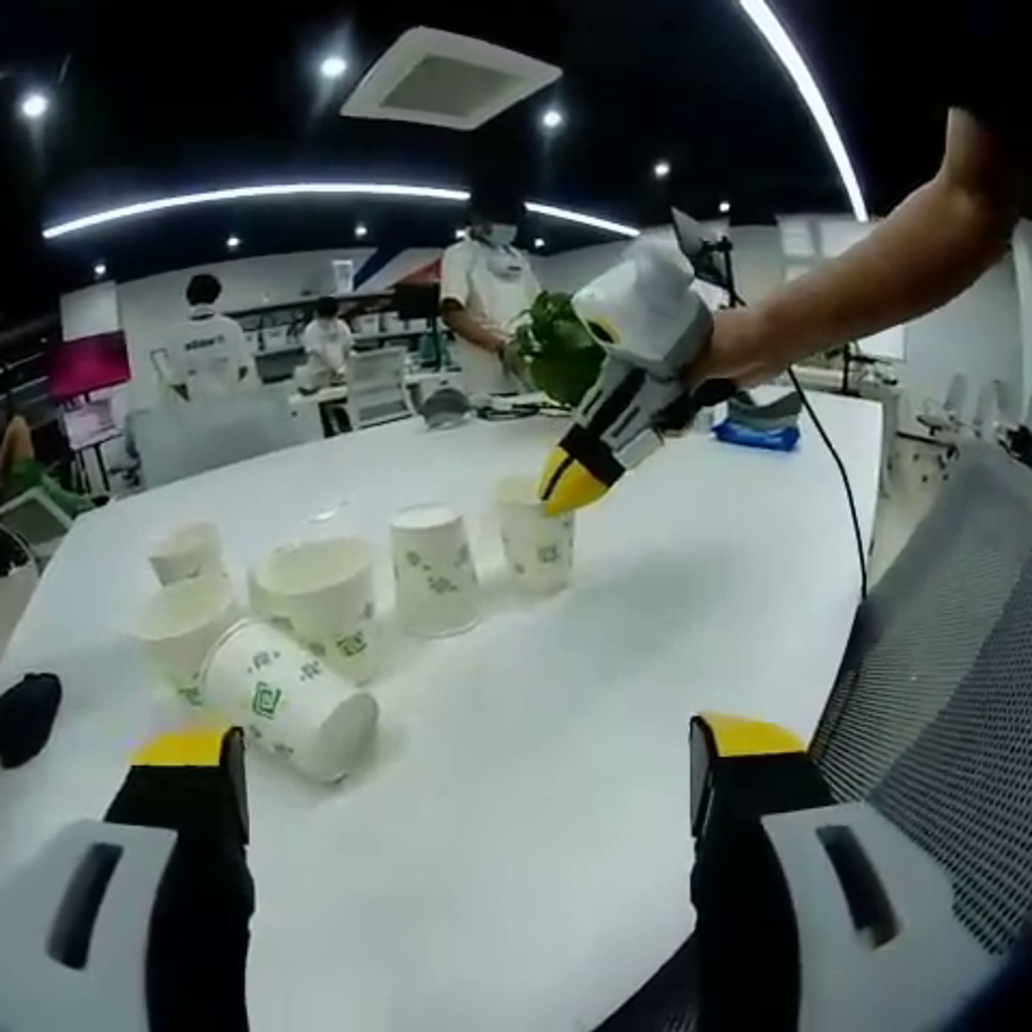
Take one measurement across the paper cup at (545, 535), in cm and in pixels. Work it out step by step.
True size ≈ 5.7 cm
Edges: (502, 535), (572, 535)
Size in the image = 572 - 502 = 70 px
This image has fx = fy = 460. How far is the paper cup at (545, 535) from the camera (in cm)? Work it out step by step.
Depth = focal length × true size / size in the image = 460 × 5.7 / 70 = 37.5 cm
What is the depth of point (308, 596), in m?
0.24
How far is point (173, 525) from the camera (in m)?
0.66
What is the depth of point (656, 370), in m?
0.27
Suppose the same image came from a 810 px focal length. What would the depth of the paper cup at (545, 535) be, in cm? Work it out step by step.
Depth = focal length × true size / size in the image = 810 × 5.7 / 70 = 66.0 cm
